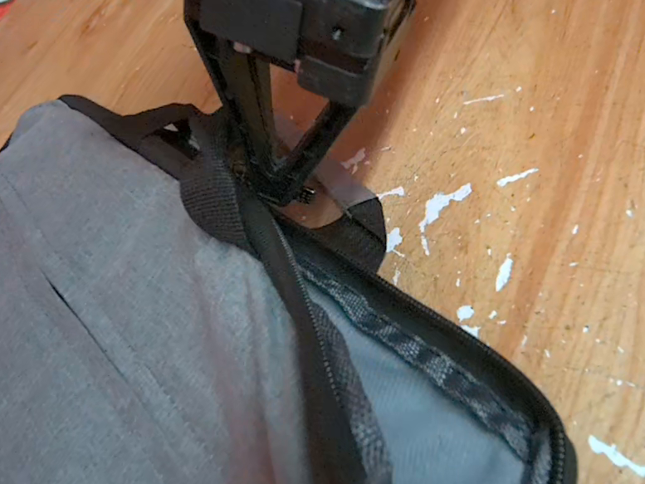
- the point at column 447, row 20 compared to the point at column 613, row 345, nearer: The point at column 613, row 345.
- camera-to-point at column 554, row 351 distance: 8.4 inches.
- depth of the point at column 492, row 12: 12.3 inches.
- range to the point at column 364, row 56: 5.7 inches.
